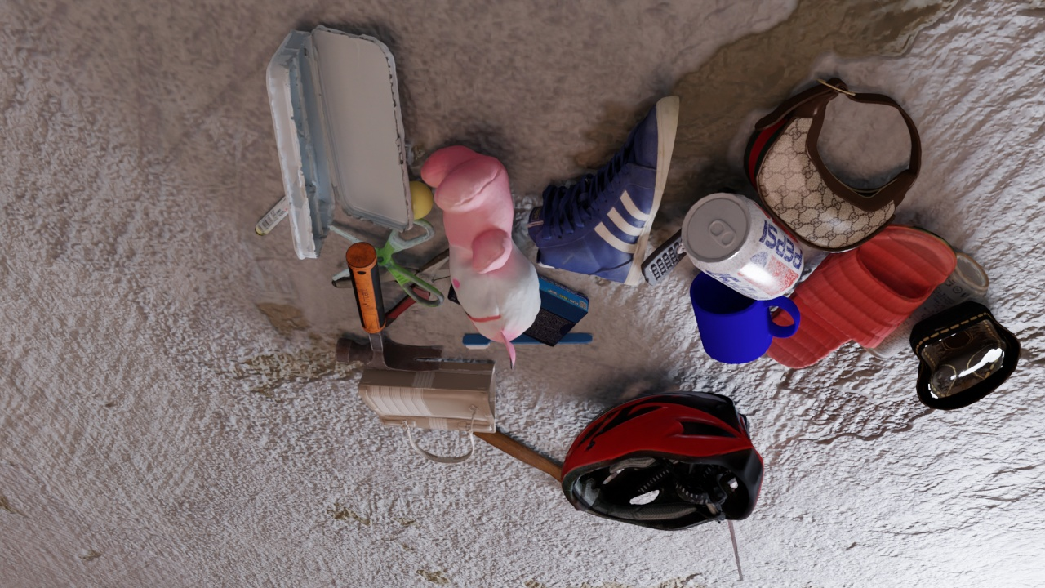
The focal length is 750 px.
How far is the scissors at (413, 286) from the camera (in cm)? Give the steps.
Edge pixels: (354, 242), (389, 324)
Actual size parallel to the image plane ≈ 10.6 cm
Size in pixels = √((389 - 354)² + (324 - 242)²) = 89 px
Distance = focal length × actual size / size in pixels = 750 × 10.6 / 89 = 89.3 cm
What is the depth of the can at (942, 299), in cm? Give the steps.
Edge pixels: (973, 258), (882, 359)
Actual size parallel to the image plane ≈ 14.6 cm
Size in pixels = √((973 - 882)² + (359 - 258)²) = 136 px
Distance = focal length × actual size / size in pixels = 750 × 14.6 / 136 = 80.5 cm
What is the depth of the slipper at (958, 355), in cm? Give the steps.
Edge pixels: (912, 350), (1020, 350)
Actual size parallel to the image plane ≈ 11.8 cm
Size in pixels = 1020 - 912 = 108 px
Distance = focal length × actual size / size in pixels = 750 × 11.8 / 108 = 81.9 cm
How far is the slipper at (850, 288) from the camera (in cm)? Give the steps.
Edge pixels: (786, 366), (927, 232)
Actual size parallel to the image plane ≈ 20.7 cm
Size in pixels = √((927 - 786)² + (366 - 232)²) = 195 px
Distance = focal length × actual size / size in pixels = 750 × 20.7 / 195 = 79.6 cm
